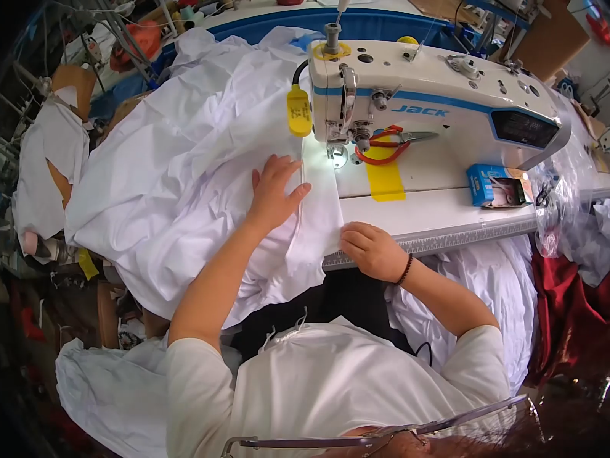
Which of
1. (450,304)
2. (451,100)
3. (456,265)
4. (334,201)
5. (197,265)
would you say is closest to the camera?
(451,100)

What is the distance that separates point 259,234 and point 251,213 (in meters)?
0.035

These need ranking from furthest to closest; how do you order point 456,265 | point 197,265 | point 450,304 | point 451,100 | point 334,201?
point 456,265 → point 334,201 → point 197,265 → point 450,304 → point 451,100

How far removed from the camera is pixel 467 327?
0.923ft

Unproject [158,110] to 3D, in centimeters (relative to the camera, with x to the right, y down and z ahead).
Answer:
(-40.8, -31.7, 48.8)

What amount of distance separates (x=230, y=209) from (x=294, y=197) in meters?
0.124

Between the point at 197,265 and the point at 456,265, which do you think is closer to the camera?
the point at 197,265

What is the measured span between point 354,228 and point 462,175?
0.272 meters

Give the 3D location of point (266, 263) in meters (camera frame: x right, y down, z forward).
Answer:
(-0.064, 0.057, 0.387)

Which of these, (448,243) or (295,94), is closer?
(295,94)

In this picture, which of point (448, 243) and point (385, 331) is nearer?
point (448, 243)

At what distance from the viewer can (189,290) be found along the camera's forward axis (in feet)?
1.018

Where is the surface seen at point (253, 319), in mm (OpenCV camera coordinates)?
(-137, 234, 567)

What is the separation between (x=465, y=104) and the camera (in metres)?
0.209

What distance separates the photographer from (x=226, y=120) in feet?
1.523

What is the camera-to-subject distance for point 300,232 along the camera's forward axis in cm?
38.8

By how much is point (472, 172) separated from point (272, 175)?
38.6cm

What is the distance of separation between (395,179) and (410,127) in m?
0.127

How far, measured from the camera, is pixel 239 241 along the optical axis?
13.35 inches

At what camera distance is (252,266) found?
15.43 inches

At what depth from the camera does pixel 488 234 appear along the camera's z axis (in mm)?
372

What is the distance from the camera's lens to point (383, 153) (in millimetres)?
410

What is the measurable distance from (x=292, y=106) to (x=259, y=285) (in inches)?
12.37
